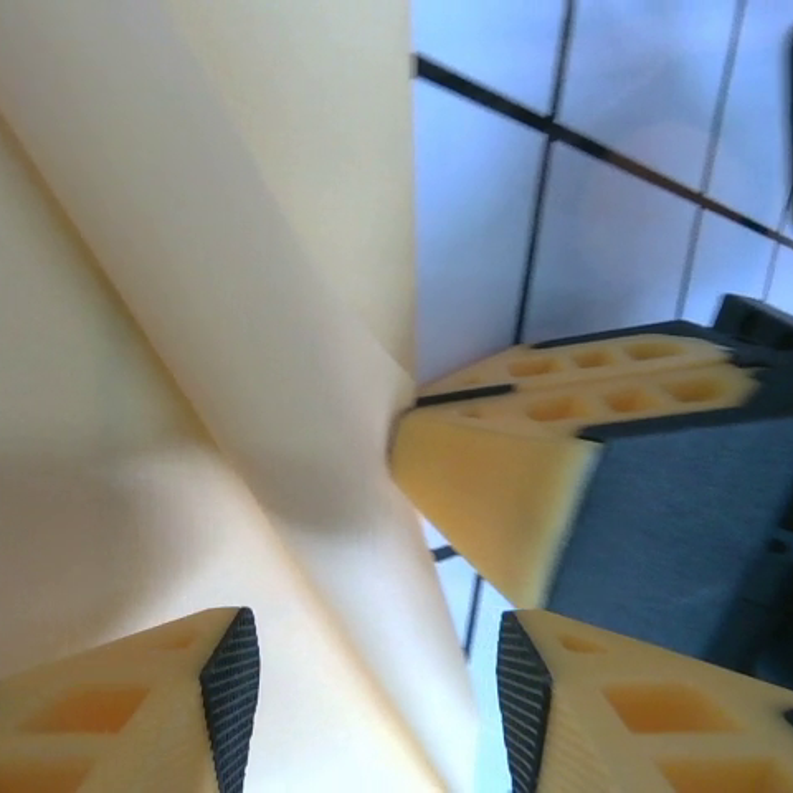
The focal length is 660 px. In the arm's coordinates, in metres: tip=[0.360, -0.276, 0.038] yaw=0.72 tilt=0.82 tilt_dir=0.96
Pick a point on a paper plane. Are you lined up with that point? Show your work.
Paper plane: pixel (91, 329)
Where the gripper would land if lowered vertically: (251, 562)
Gap right in the image ≈ -0.023 m
Gap up in the image ≈ 0.044 m
Image right, in the arm's axes = (cos(yaw), sin(yaw)) = (cos(0.72), sin(0.72)) = (0.752, 0.659)
Image up, in the arm's axes = (-sin(yaw), cos(yaw)) = (-0.659, 0.752)
Move = gap right * image right + gap up * image up = -0.023 * (0.752, 0.659) + 0.044 * (-0.659, 0.752) = (-0.046, 0.018) m
New position = tip + move = (0.360, -0.276) + (-0.046, 0.018) = (0.314, -0.258) m
Distance to move = sqrt((-0.046)^2 + 0.018^2) = 0.049 m
Lined up (within 0.02 m)? 0.049 >= 0.02, so no
